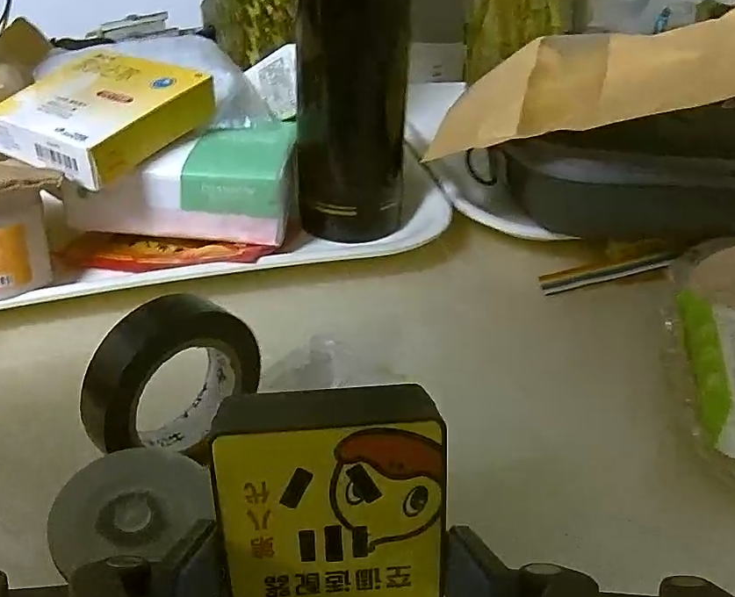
Prompt: Does the dark case at (650, 182) or the surface at (162, 507) sit farther from the camera?
Response: the dark case at (650, 182)

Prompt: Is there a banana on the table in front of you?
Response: No, I don't see a banana on the table.

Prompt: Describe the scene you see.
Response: I'm looking at a cluttered light-coloured table, with a yellow-fronted black box showing a cartoon face between my gripper's jaws. A roll of black tape stands just behind it. Farther back are white trays with small boxes and a tall dark cylinder, and on the right is a dark case partly covered by a brown sheet.

Prompt: Need depth of the yellow-and-black box at (331, 546) from the camera.
Response: 12.1 centimetres

Prompt: What is the distance between the camera and the surface at (600, 42)?
Response: 36.8 centimetres

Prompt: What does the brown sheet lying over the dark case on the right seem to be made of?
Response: Brown paper.

